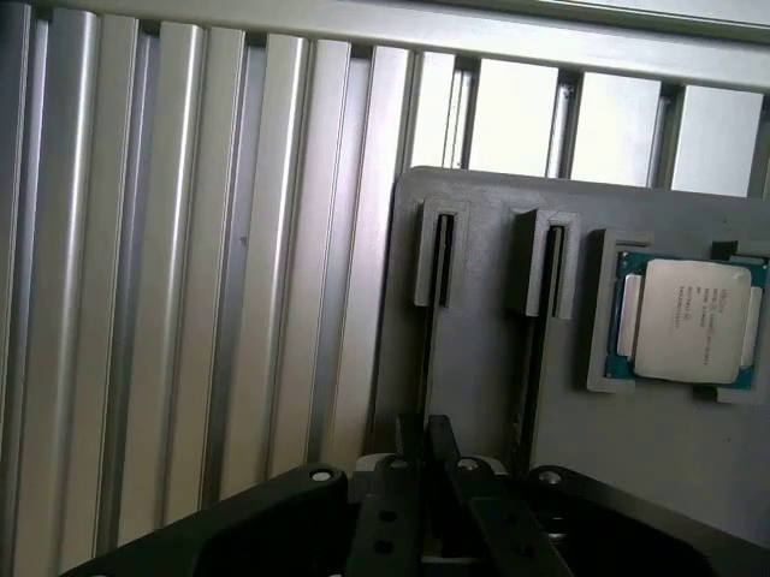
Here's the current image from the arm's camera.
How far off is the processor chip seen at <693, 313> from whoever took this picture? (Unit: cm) 16.2
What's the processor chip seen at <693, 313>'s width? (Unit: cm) 3.8
